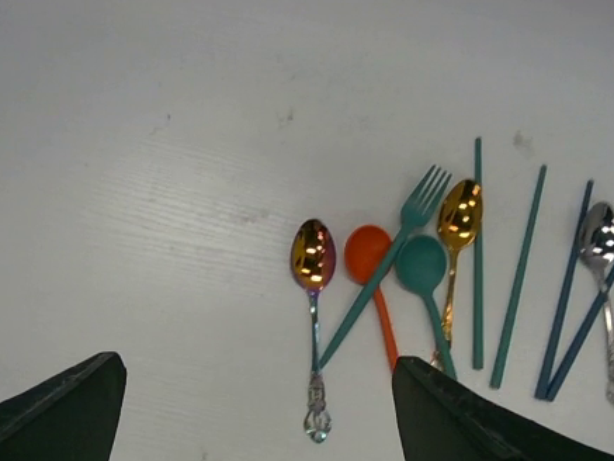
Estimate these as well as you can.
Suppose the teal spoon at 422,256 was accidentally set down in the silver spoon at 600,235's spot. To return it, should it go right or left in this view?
left
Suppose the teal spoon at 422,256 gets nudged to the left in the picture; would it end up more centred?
yes
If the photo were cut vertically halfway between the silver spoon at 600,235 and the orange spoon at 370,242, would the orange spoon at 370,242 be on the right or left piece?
left
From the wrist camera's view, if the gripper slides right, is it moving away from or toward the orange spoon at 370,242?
toward
